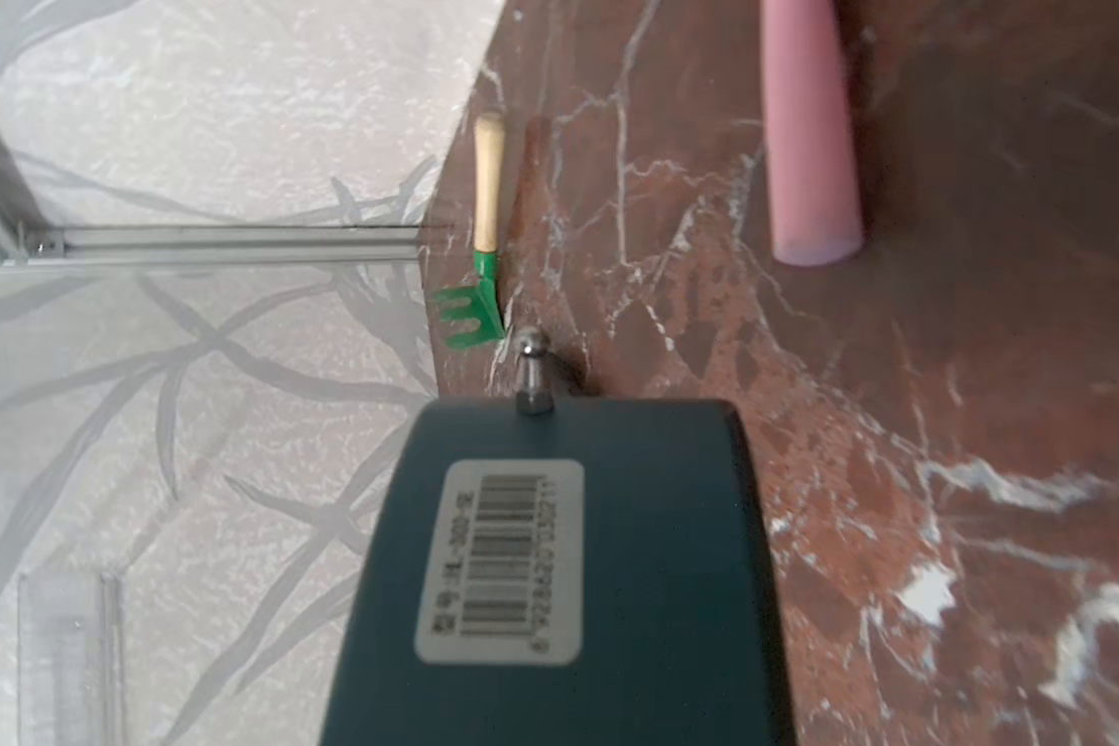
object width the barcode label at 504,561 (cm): 1.9
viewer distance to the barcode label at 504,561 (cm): 8.5
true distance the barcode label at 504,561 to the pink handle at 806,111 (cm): 17.6
